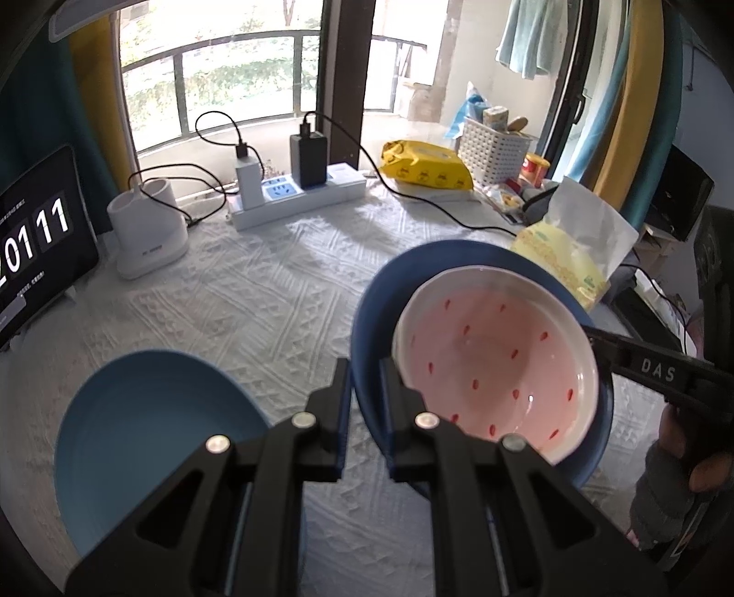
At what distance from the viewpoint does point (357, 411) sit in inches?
7.37

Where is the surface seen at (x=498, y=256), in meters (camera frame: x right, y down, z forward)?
(0.095, -0.028, 0.182)

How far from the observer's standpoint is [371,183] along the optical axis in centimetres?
40.8

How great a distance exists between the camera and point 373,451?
0.169 m

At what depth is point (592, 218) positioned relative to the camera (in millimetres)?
233

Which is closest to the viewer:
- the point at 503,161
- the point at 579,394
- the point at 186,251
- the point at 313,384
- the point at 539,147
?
the point at 579,394

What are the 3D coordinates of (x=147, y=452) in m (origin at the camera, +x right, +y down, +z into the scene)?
(-0.155, 0.111, 0.131)

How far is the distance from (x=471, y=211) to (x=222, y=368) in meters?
0.374

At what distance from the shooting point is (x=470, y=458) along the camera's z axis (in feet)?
0.201

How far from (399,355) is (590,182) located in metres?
1.128

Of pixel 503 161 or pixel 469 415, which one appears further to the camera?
pixel 503 161

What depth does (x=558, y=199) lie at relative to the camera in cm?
26.2

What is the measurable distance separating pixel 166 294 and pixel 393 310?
232mm

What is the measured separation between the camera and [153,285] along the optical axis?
0.783 ft

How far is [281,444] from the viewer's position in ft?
0.221

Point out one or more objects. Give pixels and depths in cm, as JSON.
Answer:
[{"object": "light blue plate", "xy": [152, 436], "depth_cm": 13.9}, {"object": "counter", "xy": [257, 303], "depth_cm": 24.2}, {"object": "pink bowl", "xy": [496, 363], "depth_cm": 17.3}]

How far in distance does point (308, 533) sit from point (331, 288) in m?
0.206

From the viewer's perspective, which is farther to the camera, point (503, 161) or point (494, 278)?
point (503, 161)
